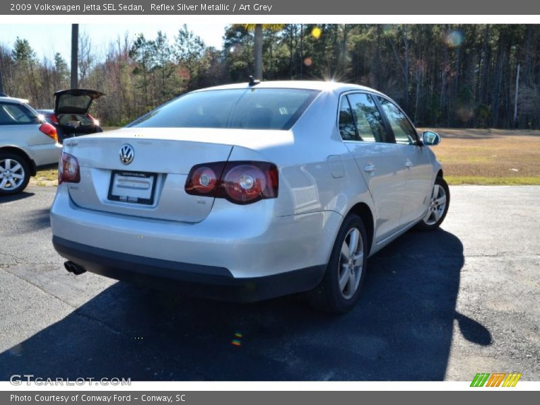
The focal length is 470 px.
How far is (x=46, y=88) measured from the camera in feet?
132

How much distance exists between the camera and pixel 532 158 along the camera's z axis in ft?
56.9

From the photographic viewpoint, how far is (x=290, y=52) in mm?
57156

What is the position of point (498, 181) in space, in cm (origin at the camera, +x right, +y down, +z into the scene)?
(508, -46, 1052)

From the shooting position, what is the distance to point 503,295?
3896mm

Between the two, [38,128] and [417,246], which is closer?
[417,246]

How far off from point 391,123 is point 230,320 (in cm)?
244

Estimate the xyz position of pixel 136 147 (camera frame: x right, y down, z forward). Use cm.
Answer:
(-80, -33, 284)

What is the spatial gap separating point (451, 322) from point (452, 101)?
59118 mm

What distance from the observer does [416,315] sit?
3.48 meters

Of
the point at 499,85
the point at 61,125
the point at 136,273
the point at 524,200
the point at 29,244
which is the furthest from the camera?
the point at 499,85

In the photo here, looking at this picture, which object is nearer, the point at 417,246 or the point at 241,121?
the point at 241,121

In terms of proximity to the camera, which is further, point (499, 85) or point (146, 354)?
point (499, 85)

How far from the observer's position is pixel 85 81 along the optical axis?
121ft

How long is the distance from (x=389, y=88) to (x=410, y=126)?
54.5 m

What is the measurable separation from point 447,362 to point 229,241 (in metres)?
1.51

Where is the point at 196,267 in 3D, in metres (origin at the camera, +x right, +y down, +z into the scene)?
(-0.40, 0.36, 2.58)

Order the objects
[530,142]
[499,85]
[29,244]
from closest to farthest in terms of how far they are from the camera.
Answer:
[29,244] → [530,142] → [499,85]

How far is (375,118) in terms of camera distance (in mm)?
4219

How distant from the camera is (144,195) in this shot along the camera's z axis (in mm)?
2812

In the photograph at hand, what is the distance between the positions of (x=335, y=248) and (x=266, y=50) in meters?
56.4

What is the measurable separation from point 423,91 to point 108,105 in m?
37.7

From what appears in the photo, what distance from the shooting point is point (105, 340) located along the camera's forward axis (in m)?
2.99
